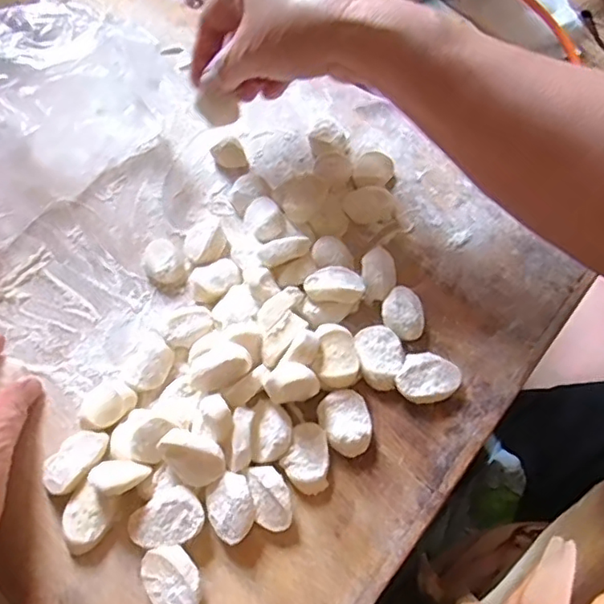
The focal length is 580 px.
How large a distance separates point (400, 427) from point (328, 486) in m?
0.05

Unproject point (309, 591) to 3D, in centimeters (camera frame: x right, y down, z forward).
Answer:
(0.4, 13.8, 27.6)

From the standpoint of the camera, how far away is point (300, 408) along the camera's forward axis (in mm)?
319

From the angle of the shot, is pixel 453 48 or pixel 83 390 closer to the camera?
pixel 453 48

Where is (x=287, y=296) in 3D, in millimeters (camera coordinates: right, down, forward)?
(-8, -3, 330)

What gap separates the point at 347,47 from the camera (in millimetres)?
298

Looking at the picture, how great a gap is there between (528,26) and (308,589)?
62.0cm

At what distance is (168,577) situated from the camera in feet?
0.90

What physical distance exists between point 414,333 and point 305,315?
0.06m

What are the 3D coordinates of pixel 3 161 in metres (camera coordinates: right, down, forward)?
(-0.220, -0.104, 0.428)

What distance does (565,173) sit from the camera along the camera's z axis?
10.69 inches

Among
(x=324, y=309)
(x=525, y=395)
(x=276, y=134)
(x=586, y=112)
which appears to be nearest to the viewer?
(x=586, y=112)

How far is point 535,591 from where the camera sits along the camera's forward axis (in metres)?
0.26

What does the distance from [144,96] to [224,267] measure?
0.480 ft

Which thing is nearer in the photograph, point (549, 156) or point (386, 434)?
point (549, 156)

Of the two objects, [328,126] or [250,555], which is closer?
[250,555]

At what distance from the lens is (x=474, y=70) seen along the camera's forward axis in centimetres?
27.4

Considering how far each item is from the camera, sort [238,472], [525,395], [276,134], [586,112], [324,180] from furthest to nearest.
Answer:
[525,395], [276,134], [324,180], [238,472], [586,112]

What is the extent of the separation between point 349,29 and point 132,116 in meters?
0.18

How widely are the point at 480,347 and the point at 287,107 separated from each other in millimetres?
229

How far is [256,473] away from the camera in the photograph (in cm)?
29.1

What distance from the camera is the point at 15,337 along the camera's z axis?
1.179ft

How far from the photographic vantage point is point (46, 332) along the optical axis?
1.181ft
